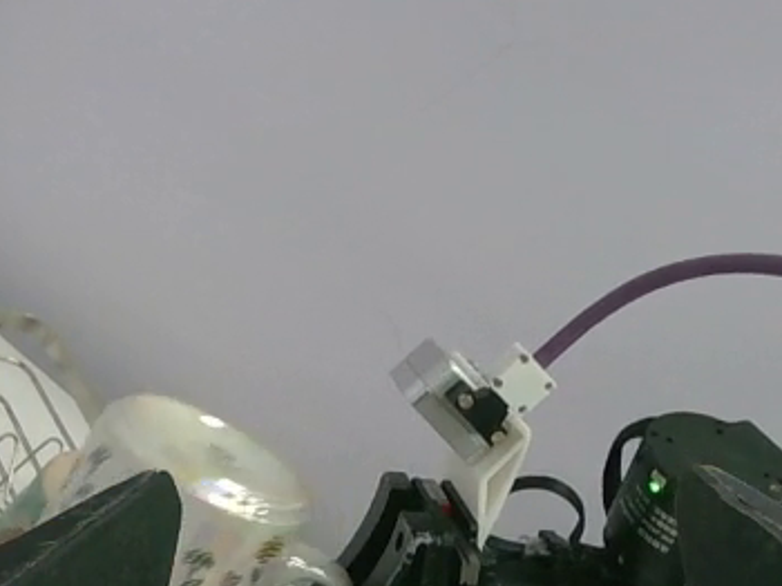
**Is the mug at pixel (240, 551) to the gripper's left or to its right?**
The mug at pixel (240, 551)? left.

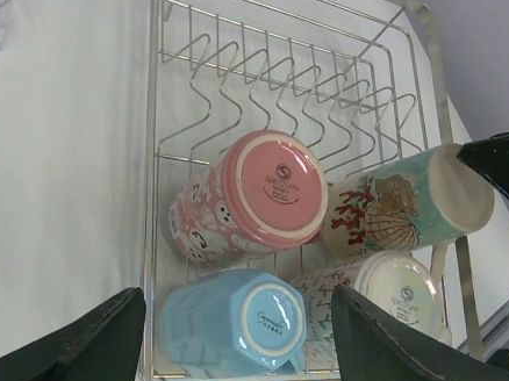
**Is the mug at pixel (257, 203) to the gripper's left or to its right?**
The mug at pixel (257, 203)? right.

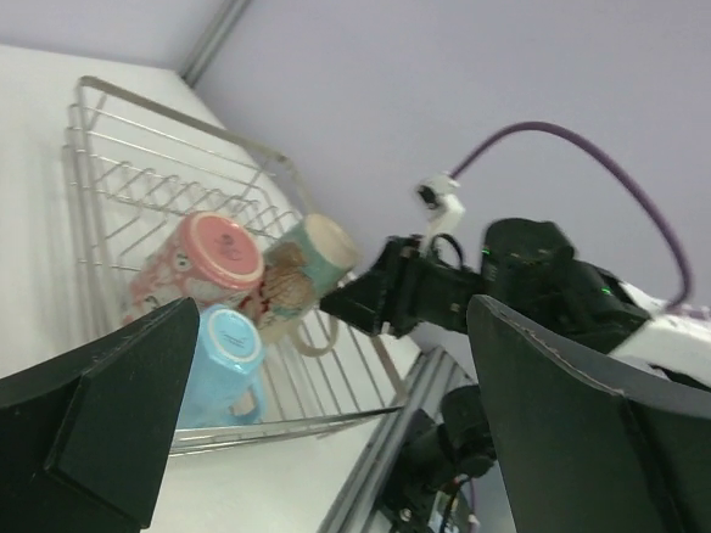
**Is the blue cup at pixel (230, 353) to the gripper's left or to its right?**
The blue cup at pixel (230, 353)? left.

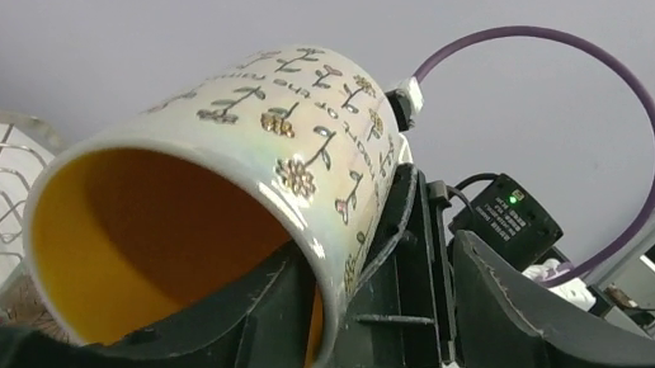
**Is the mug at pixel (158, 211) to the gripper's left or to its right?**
The mug at pixel (158, 211)? left.

